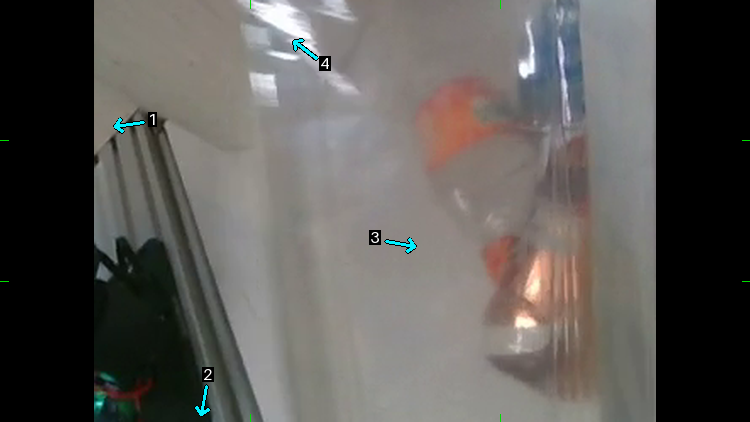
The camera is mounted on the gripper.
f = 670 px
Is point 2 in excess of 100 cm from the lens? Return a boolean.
False
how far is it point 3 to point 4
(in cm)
18.6 cm
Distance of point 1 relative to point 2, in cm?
40.6 cm
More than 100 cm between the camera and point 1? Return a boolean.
False
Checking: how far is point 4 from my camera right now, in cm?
48.2 cm
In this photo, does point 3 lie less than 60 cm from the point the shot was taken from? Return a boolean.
True
